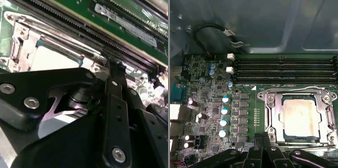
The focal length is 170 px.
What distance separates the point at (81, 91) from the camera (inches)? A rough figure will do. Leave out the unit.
4
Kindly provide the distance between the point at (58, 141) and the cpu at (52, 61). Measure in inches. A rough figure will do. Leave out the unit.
4
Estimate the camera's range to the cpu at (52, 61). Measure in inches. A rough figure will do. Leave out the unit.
6
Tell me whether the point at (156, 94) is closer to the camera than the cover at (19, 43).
no
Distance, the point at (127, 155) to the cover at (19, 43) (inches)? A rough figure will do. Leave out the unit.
5
